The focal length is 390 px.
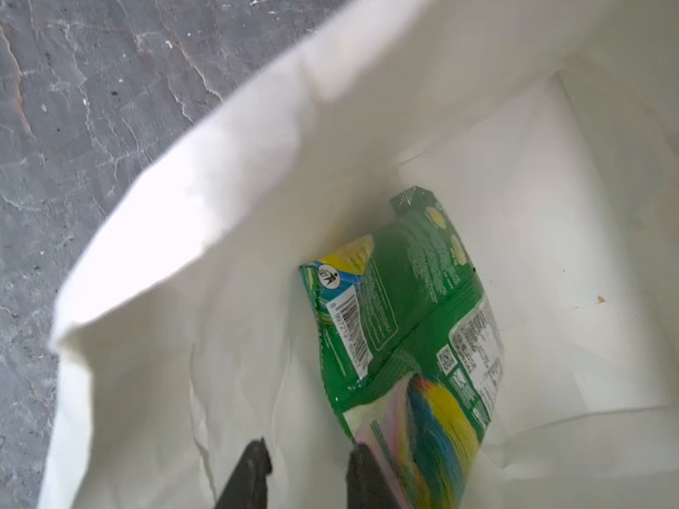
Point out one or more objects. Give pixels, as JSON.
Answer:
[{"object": "white paper carrier bag", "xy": [258, 132]}, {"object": "crinkly green plastic snack packet", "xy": [408, 323]}]

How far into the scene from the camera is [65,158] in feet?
0.604

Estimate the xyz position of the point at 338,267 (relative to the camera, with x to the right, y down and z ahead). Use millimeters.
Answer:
(-1, 5, 162)

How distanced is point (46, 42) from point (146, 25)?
0.052 metres

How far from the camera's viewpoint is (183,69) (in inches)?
8.62

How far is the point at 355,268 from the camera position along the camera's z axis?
169 millimetres

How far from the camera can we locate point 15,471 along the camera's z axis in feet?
0.523

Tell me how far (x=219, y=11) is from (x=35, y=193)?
148mm

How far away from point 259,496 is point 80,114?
0.198 metres

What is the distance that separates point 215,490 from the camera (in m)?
0.178

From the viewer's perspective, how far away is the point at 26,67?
0.181 metres

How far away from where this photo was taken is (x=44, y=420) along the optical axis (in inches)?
6.55

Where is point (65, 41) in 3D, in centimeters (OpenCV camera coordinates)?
(-14.5, -10.5, 19.2)

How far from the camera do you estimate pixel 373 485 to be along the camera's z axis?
80mm

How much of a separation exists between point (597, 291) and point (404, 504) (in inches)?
6.79
